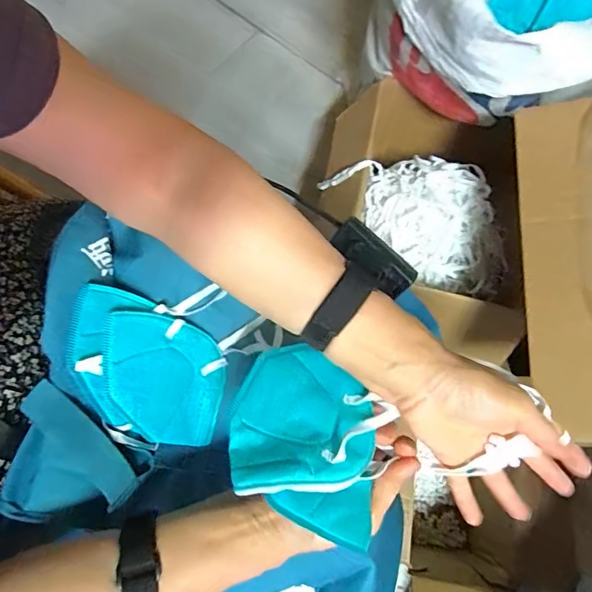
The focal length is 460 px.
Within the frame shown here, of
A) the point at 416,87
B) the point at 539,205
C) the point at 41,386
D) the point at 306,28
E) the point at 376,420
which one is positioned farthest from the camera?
the point at 306,28

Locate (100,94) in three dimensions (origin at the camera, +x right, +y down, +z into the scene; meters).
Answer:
(-0.114, -0.117, 0.267)

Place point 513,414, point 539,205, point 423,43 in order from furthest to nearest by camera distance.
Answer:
point 423,43 > point 539,205 > point 513,414

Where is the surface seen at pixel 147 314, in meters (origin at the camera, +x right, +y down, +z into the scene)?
(-0.131, 0.016, 0.406)

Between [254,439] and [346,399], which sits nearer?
[254,439]

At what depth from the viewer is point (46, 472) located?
35.3 cm

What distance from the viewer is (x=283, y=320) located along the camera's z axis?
12.98 inches

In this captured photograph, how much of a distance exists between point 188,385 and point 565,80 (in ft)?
1.738

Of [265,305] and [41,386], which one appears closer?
[265,305]

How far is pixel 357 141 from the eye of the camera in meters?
0.833

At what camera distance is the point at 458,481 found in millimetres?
372

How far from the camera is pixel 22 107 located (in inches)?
8.77

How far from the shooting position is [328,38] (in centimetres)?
116.6

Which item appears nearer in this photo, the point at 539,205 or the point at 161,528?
the point at 161,528

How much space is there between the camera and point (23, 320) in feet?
1.234

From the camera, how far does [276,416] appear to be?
33.8cm

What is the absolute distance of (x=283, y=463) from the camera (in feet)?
1.019

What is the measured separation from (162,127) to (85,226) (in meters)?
0.179

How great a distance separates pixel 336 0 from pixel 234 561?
49.95 inches

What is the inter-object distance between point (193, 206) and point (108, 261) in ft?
0.537

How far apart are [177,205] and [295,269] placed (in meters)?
0.088

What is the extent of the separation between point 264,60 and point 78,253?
987mm

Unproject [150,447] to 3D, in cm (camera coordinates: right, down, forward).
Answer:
(-12.5, 13.0, 39.4)
